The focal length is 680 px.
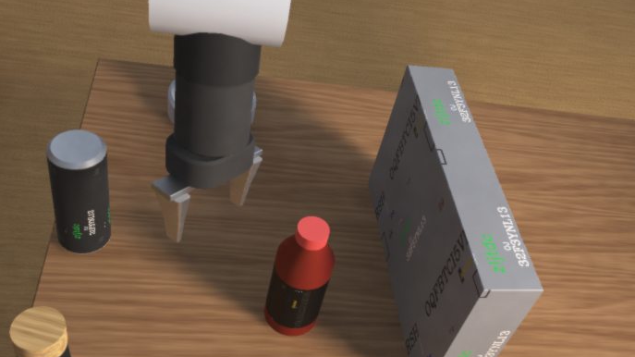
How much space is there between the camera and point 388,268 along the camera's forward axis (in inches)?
30.81

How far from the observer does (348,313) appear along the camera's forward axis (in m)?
0.732

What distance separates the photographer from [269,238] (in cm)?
78.7

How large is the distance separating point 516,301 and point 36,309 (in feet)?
1.201

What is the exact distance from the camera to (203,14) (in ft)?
1.540

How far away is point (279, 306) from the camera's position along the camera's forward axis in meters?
0.673

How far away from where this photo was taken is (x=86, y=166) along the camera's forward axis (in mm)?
639

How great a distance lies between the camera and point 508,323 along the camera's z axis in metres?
0.586

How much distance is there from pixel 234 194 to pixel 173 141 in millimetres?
103

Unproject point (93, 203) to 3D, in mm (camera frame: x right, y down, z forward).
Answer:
(-218, 25, 677)

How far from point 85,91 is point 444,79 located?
60.11 inches

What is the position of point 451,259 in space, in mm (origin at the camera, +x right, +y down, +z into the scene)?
(121, 73, 608)

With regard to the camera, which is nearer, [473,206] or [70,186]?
[473,206]

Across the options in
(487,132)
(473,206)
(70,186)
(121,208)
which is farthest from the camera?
(487,132)

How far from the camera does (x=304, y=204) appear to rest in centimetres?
83.3

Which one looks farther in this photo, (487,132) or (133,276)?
(487,132)

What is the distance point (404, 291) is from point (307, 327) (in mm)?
112
